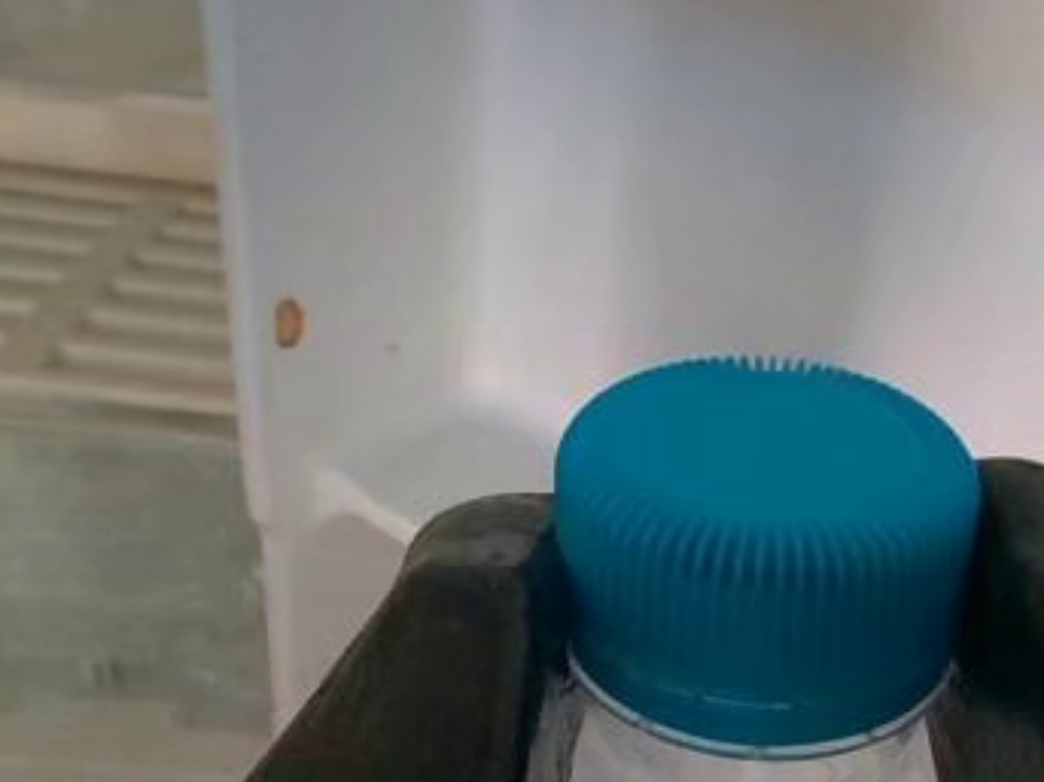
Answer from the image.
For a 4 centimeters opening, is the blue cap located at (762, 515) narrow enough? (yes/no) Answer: Yes.
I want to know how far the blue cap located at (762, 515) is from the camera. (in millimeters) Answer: 77
